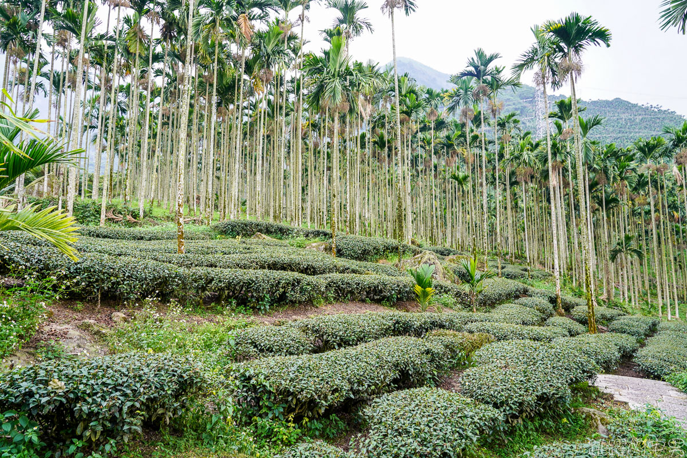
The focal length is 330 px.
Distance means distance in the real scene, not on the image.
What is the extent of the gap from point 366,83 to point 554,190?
73.1 ft

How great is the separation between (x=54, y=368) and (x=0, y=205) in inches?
92.2

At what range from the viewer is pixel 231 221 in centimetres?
1709

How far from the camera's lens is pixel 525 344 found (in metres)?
7.68

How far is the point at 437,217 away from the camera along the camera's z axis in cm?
4219

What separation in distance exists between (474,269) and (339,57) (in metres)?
10.6

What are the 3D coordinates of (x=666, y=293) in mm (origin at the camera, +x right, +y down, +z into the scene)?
(24393, 4904, 25203)

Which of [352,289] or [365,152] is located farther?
[365,152]

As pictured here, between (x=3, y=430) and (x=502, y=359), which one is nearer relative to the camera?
(x=3, y=430)

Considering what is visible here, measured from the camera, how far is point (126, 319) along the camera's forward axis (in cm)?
656

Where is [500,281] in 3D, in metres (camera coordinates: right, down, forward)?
(8.57, 2.89, 18.22)

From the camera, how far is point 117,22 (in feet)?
58.5

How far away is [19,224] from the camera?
3078 millimetres

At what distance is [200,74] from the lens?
72.4 feet

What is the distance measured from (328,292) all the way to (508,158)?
25554 millimetres

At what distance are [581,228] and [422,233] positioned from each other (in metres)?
23.1

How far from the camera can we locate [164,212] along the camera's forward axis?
23.2m

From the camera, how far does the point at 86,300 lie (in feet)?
22.8

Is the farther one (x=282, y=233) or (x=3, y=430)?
(x=282, y=233)

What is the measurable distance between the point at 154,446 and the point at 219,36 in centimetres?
1526

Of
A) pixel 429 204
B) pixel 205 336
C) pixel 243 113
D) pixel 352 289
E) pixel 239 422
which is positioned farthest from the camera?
pixel 429 204

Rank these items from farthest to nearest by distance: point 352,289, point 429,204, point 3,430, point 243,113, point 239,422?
1. point 429,204
2. point 243,113
3. point 352,289
4. point 239,422
5. point 3,430

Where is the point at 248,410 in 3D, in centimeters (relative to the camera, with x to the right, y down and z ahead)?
(-126, 240, 443)
